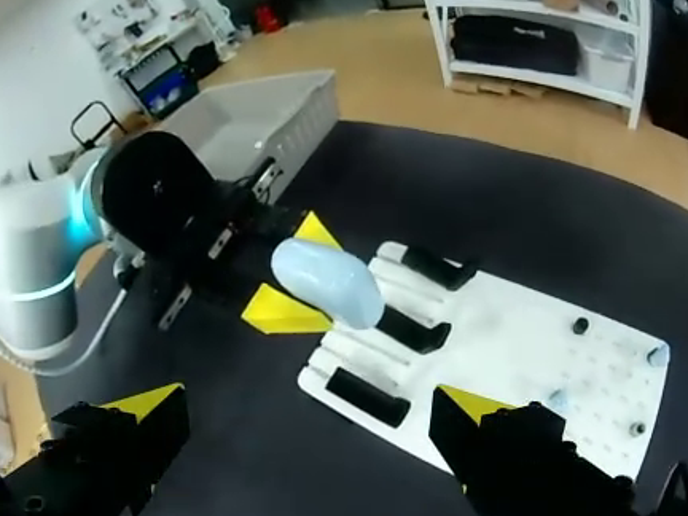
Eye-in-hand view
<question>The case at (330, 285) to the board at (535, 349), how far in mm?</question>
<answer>187</answer>
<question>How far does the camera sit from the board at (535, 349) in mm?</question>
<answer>224</answer>
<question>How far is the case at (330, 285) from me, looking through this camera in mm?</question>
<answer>137</answer>
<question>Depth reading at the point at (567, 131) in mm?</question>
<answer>1314</answer>
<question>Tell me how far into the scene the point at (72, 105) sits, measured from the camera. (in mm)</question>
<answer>2406</answer>
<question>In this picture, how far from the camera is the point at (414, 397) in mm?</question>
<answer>236</answer>
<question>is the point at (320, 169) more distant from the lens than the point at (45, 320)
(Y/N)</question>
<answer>Y.</answer>
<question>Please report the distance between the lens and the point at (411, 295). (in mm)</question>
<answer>286</answer>
